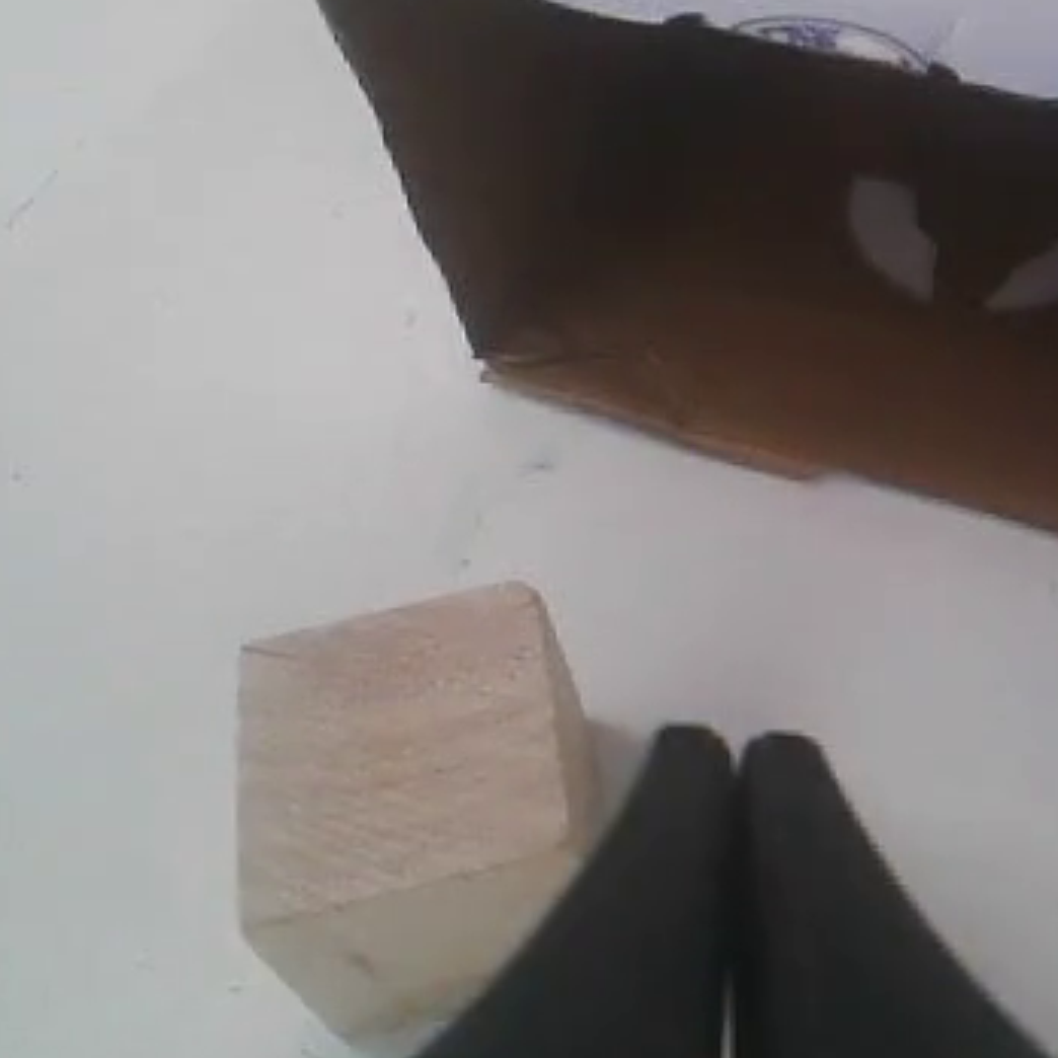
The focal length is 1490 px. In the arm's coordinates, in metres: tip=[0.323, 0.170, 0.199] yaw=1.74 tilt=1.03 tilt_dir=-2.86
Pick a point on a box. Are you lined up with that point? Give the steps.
Box: at (998, 147)
Where the gripper would land if it went straight down: below the image
Error right in the image ≈ 0.050 m
Error up in the image ≈ 0.299 m
Image right, in the arm's axes = (cos(yaw), sin(yaw)) = (cos(1.74), sin(1.74)) = (-0.168, 0.986)
Image up, in the arm's axes = (-sin(yaw), cos(yaw)) = (-0.986, -0.168)
Move = error right × image right + error up × image up = 0.050 × (-0.168, 0.986) + 0.299 × (-0.986, -0.168) = (-0.303, -0.001) m
Target = tip + move = (0.323, 0.170) + (-0.303, -0.001) = (0.020, 0.169) m
Length of the move = √((-0.303)² + (-0.001)²) = 0.303 m
Lined up (within 0.02 m)? 0.303 ≥ 0.02, so no
